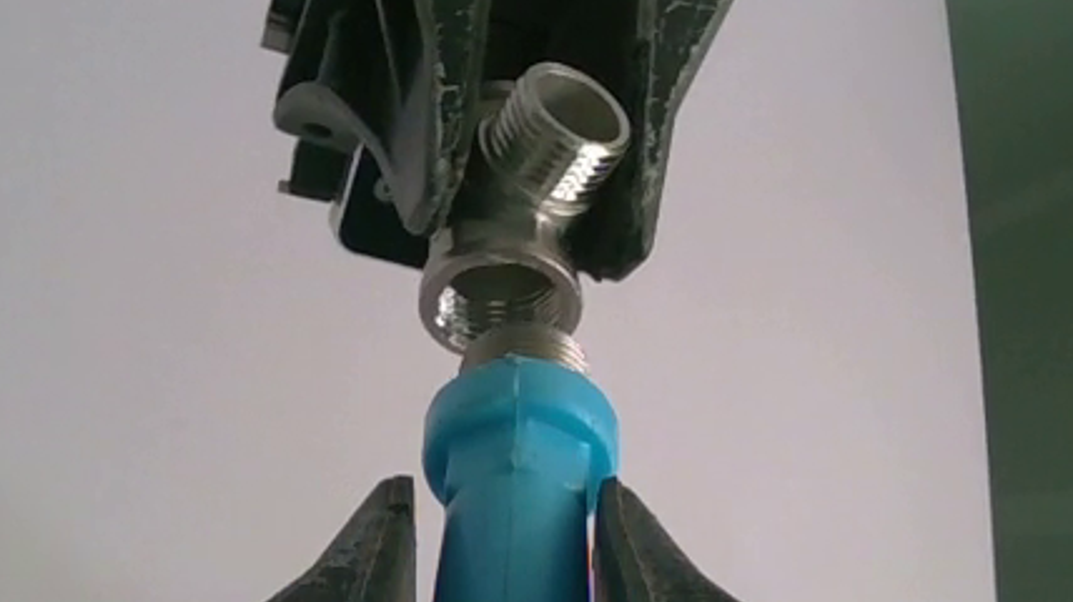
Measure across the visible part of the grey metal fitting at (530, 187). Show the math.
Physical span ~ 4.4 cm
Opposite edges: (491, 329), (564, 66)
Apparent span = sqrt((564 - 491)**2 + (329 - 66)**2) = 273 px
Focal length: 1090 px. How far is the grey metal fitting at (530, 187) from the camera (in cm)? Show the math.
Depth = focal length * physical span / apparent span = 1090 * 4.4 / 273 = 17.6 cm
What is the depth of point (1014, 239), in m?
1.341
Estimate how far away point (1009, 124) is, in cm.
133.0
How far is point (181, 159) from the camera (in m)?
0.781
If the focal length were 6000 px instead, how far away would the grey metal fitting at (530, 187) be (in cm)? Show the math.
Depth = focal length * physical span / apparent span = 6000 * 4.4 / 273 = 96.7 cm
